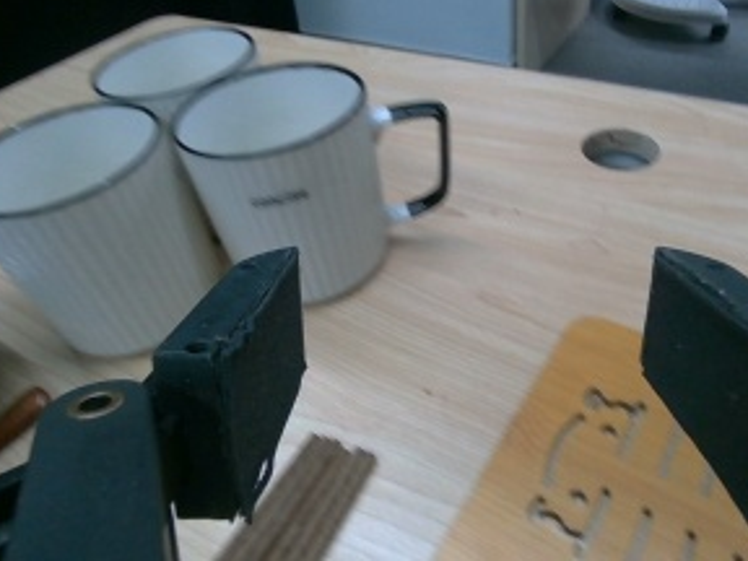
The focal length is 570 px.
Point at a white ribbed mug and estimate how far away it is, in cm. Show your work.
Location: (110, 216)
Endpoints: (17, 284), (176, 163)
Span in pixels = √((176 − 17)² + (284 − 163)²) = 200 px
Physical span ≈ 8.4 cm
Depth = focal length × physical span / span in pixels = 570 × 8.4 / 200 = 23.9 cm
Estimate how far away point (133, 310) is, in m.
0.257
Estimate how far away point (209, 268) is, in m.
0.287
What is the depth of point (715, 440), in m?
0.081
